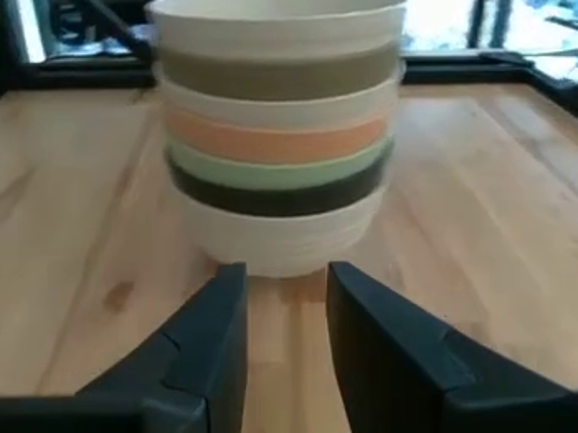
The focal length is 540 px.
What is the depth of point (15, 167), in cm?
54.4
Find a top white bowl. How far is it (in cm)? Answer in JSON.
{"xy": [260, 23], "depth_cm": 25.6}
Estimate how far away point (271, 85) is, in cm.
27.2
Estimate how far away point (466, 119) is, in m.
0.633
